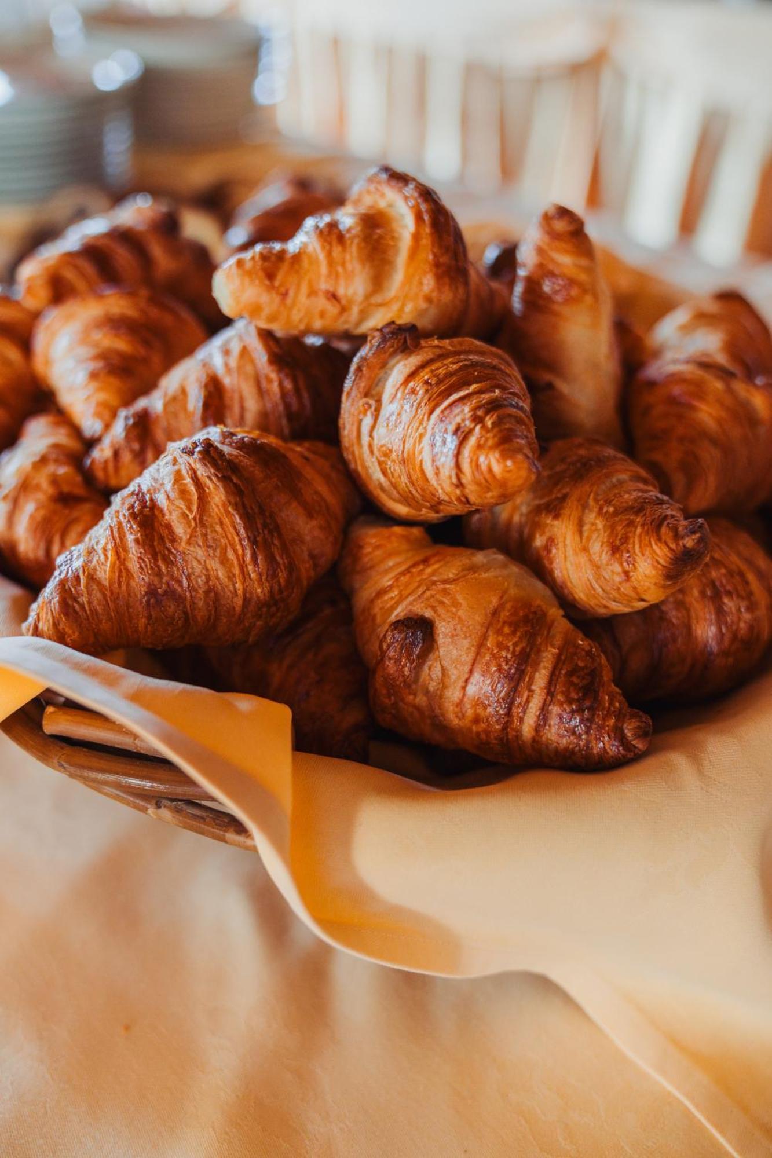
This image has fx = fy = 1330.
The croissant near (202, 548) — how wide is it in reality (inches)? 2.8
depth from camera for the croissant near (202, 548)
(Unit: inches) 18.4
